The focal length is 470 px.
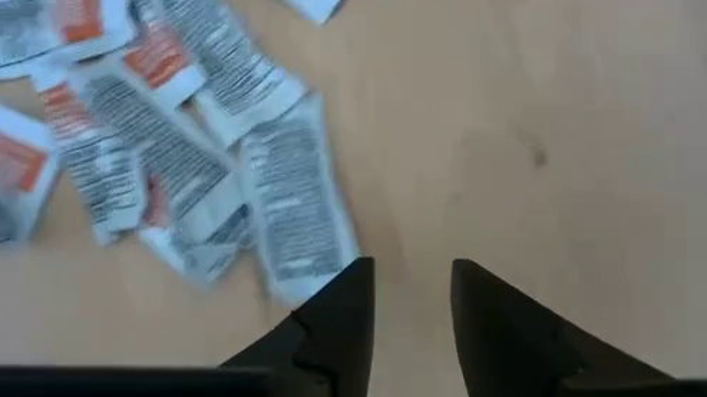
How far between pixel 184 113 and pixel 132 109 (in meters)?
0.02

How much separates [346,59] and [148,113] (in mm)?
64

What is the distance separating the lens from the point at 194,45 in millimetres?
146

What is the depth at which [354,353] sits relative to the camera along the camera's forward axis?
0.07 meters

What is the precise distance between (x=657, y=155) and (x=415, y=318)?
0.274 feet

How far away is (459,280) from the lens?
0.10 m

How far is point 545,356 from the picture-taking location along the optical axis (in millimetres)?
61

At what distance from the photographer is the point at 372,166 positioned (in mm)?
139

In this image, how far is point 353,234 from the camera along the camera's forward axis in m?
0.14

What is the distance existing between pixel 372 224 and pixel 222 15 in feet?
0.26

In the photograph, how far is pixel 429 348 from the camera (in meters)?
0.14

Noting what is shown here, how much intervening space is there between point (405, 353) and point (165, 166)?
0.09 metres

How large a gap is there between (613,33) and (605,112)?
0.02m

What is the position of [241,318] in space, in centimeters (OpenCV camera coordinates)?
(-3.4, 3.7, 14.5)

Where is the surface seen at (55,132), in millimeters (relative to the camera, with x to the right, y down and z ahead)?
(-96, -21, 152)

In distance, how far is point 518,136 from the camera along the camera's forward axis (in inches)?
5.27

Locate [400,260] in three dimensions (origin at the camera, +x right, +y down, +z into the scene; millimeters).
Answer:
(14, 18, 137)

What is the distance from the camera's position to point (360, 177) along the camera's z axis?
140 mm
